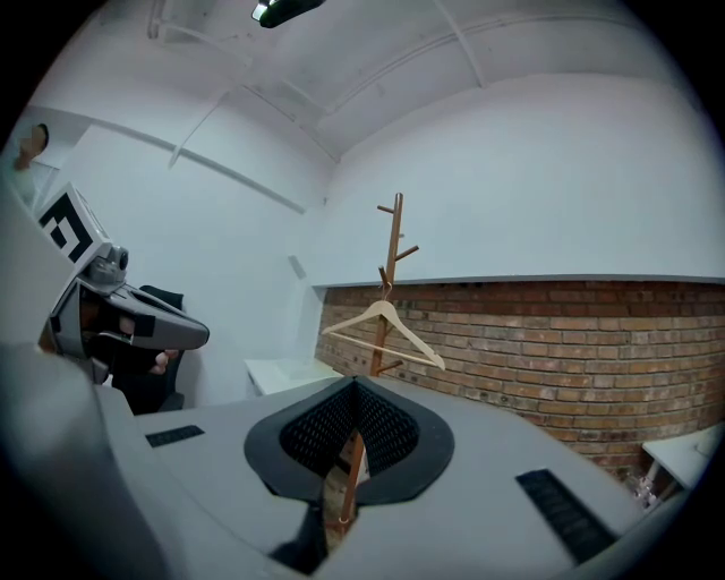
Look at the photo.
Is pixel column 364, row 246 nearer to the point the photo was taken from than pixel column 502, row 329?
no
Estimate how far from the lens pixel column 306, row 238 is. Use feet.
5.0 ft
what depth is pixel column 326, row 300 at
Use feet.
5.0 ft
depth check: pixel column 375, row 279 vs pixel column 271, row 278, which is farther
pixel column 271, row 278
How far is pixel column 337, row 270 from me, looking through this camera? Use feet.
4.2 ft
